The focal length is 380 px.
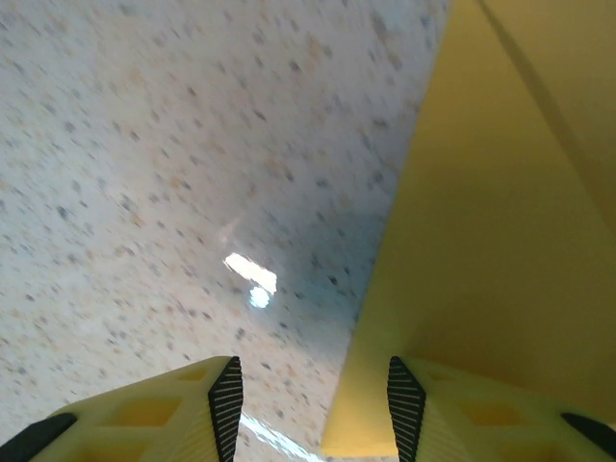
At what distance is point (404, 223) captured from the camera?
95 mm

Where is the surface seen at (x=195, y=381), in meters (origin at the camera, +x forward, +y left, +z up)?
(0.075, 0.023, -0.029)

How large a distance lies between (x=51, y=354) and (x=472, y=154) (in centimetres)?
16.2

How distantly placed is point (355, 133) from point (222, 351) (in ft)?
0.258

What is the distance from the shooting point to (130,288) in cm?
12.5

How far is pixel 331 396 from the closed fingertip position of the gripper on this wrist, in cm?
2.5

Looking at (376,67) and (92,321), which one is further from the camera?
(92,321)

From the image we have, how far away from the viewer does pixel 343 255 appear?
0.102 meters

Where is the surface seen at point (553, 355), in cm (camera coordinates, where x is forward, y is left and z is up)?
(9.3, -6.1, -3.0)

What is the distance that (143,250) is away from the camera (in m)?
0.120

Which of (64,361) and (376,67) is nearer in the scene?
(376,67)

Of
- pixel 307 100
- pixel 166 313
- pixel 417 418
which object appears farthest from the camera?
pixel 166 313

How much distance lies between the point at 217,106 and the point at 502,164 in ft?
0.242

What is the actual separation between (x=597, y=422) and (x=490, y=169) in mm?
53

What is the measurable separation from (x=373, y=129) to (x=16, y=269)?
0.138m

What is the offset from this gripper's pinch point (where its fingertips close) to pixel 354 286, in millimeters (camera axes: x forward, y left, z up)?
(10, -11, 21)

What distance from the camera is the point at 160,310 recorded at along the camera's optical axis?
12.4 cm

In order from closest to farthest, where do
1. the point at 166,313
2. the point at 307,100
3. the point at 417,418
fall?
the point at 417,418 < the point at 307,100 < the point at 166,313

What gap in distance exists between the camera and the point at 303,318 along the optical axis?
11.0 cm

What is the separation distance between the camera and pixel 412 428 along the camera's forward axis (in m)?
0.074

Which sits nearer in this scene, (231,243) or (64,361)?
(231,243)

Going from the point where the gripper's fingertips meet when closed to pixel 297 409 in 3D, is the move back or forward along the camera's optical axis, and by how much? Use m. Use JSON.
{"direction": "forward", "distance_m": 0.025}

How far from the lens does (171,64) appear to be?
0.338 ft

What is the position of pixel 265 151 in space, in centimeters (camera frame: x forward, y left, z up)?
(10.1, 1.2, 2.2)

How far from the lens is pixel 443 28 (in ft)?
0.273

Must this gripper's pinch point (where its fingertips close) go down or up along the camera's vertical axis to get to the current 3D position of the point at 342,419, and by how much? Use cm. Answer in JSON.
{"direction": "down", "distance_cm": 2.1}
